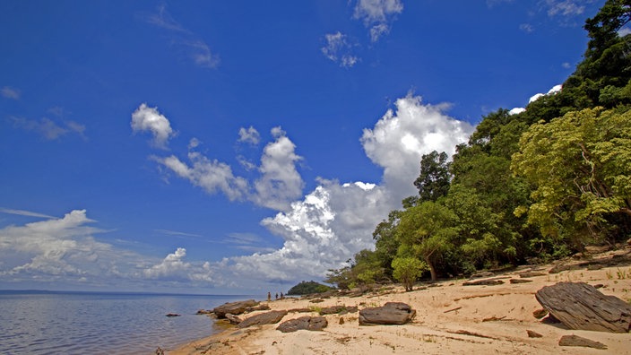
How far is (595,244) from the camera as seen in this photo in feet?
102

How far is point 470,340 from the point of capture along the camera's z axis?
10.2m

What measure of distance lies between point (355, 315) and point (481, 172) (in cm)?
2884

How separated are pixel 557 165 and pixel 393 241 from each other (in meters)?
25.8

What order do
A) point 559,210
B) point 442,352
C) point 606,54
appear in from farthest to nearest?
point 606,54
point 559,210
point 442,352

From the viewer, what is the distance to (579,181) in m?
19.6

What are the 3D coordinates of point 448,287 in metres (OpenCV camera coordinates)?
(9.41, 7.76, 22.86)

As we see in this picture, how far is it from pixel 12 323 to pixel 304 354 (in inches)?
1494

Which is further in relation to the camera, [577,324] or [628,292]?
[628,292]

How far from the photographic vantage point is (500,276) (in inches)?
963

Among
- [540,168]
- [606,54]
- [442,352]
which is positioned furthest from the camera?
[606,54]

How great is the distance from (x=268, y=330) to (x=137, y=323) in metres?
23.6

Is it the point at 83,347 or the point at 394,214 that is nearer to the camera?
the point at 83,347

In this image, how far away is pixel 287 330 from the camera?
1568 centimetres

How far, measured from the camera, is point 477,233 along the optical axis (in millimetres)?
31656

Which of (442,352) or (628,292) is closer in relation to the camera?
(442,352)

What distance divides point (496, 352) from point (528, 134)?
57.0 feet

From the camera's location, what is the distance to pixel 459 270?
38844mm

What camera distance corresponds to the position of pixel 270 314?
22422 mm

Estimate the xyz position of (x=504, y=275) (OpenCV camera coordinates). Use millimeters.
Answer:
(14517, 7552, 24891)

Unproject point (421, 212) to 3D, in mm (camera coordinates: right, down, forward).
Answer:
(10927, 3550, 33281)

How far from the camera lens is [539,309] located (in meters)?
12.5

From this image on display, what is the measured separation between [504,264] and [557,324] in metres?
29.7
